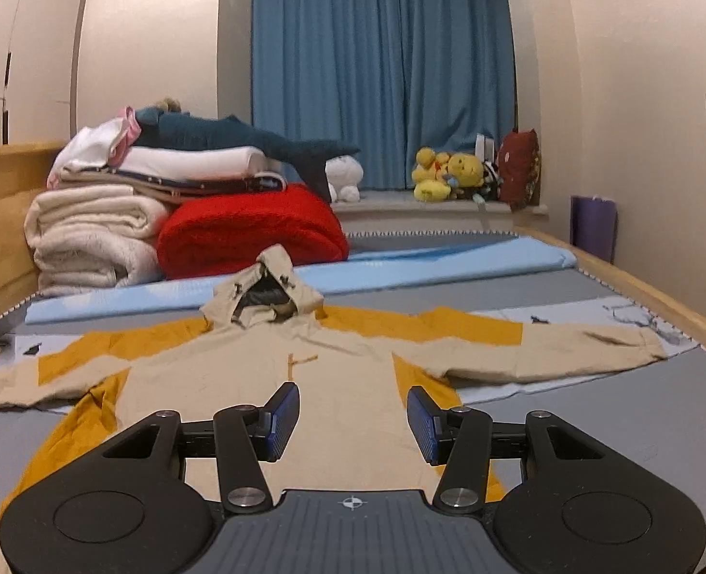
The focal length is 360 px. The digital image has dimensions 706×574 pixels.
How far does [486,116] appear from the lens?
200.7 centimetres

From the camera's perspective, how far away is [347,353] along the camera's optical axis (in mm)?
596

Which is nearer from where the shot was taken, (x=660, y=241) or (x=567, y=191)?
(x=660, y=241)

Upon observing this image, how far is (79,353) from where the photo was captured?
578 millimetres

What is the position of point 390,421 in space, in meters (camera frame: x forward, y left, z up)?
(0.436, -0.048, -0.170)

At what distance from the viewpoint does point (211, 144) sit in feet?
3.58

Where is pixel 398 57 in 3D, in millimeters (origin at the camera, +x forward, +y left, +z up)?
(1889, -271, 1415)

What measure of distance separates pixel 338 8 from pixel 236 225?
1766 millimetres

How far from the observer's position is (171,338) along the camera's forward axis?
644 mm

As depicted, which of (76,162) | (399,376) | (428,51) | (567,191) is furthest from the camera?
(428,51)

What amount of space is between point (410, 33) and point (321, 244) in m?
1.74

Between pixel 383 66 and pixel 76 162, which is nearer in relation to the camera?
pixel 76 162

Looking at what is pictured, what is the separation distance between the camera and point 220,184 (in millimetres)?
1040

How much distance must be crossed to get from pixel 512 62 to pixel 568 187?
1.07 metres

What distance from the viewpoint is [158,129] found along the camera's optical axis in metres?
1.06

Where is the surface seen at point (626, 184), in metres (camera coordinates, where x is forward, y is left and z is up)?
(1.161, -1.146, 0.454)

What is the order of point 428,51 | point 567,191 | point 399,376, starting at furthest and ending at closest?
point 428,51
point 567,191
point 399,376

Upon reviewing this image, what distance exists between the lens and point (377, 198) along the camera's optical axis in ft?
5.49

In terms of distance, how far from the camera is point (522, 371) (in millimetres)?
530

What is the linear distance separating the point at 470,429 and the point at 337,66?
2.29 meters

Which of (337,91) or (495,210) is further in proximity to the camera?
(337,91)

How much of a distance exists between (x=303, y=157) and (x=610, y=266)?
1.07m

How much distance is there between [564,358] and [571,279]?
1.708 ft
